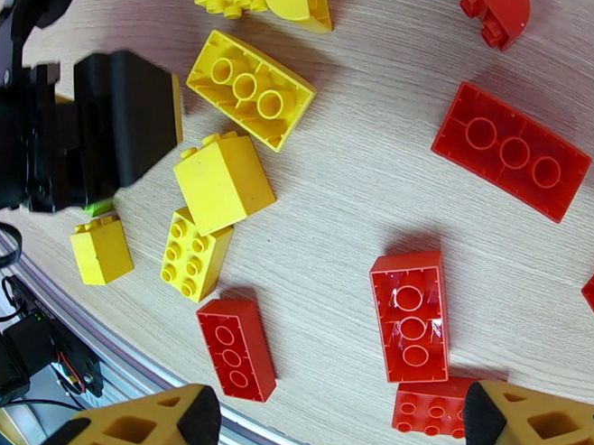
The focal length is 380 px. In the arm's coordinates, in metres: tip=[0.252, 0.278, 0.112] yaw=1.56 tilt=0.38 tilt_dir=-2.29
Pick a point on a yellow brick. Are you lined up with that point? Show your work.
Yellow brick: at (99, 245)
Going straight down, the gripper lands at: (396, 286)
Error right in the picture ≈ -0.196 m
Error up in the picture ≈ 0.001 m
Picture right, in the arm's axes = (cos(yaw), sin(yaw)) = (cos(1.56), sin(1.56)) = (0.011, 1.000)
Picture up, in the arm's axes = (-sin(yaw), cos(yaw)) = (-1.000, 0.011)
Move = error right · picture right + error up · picture up = -0.196 · (0.011, 1.000) + 0.001 · (-1.000, 0.011) = (-0.003, -0.196) m
Target = tip + move = (0.252, 0.278) + (-0.003, -0.196) = (0.249, 0.082) m
Distance to move = √((-0.003)² + (-0.196)²) = 0.196 m
Lined up (within 0.02 m)? 0.196 ≥ 0.02, so no
